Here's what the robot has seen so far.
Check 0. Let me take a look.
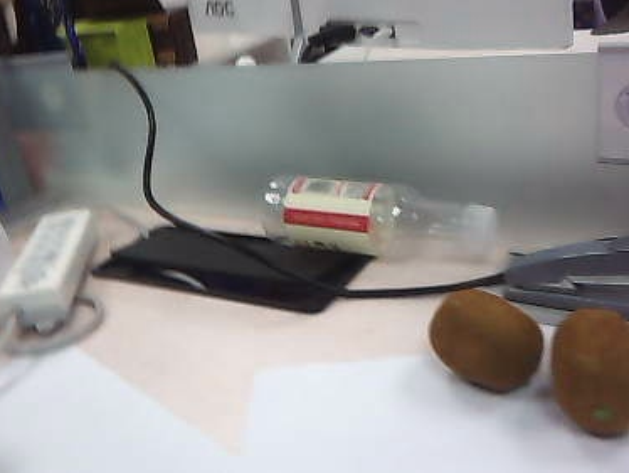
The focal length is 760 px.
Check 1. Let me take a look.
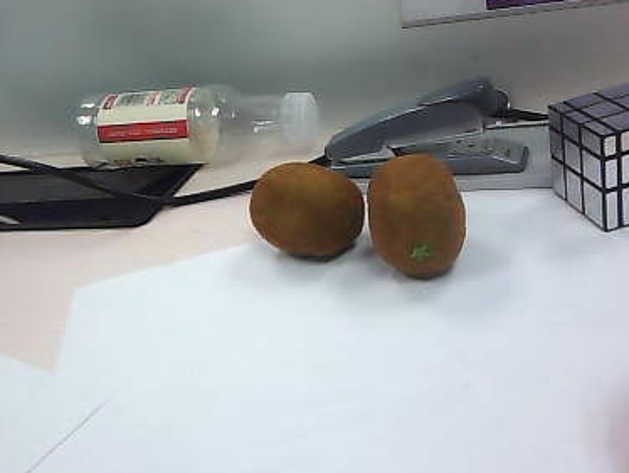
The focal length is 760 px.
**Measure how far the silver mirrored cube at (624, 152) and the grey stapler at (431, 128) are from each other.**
Approx. 13.6 cm.

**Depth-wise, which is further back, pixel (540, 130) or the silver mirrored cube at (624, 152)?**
Pixel (540, 130).

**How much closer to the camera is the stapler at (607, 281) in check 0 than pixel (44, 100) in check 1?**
16.9 cm.

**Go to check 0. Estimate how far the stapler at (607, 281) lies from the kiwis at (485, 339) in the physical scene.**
Approx. 11.9 cm.

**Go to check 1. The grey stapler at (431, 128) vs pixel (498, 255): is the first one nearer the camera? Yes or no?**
No.

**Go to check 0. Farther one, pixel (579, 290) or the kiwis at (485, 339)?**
Pixel (579, 290).

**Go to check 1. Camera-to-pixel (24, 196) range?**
Approx. 62.6 cm.

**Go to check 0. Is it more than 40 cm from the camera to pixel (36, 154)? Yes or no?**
Yes.

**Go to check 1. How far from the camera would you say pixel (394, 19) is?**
Approx. 56.7 cm.

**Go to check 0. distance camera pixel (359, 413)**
Approx. 50.0 cm.

